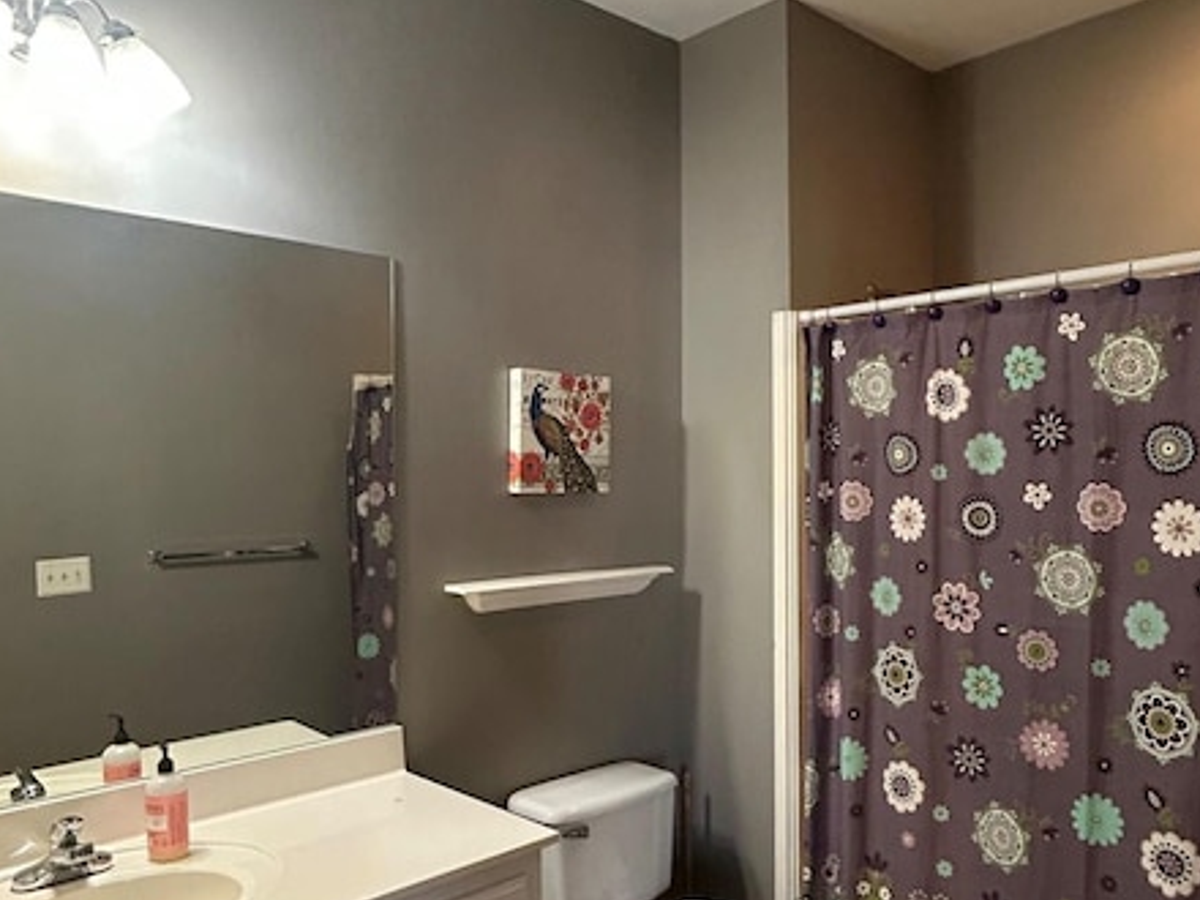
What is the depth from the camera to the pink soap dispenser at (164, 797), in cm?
158.4
